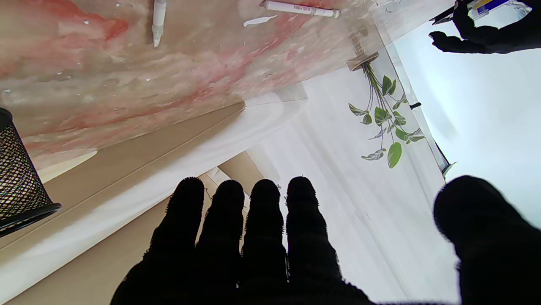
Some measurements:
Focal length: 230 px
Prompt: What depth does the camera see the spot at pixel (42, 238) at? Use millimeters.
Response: 371 mm

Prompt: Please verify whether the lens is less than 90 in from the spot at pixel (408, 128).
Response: yes

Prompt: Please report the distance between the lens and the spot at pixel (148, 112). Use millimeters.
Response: 383 mm

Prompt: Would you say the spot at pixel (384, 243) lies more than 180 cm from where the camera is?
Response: no

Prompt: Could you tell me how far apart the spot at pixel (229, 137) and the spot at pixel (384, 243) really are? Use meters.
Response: 0.628 m

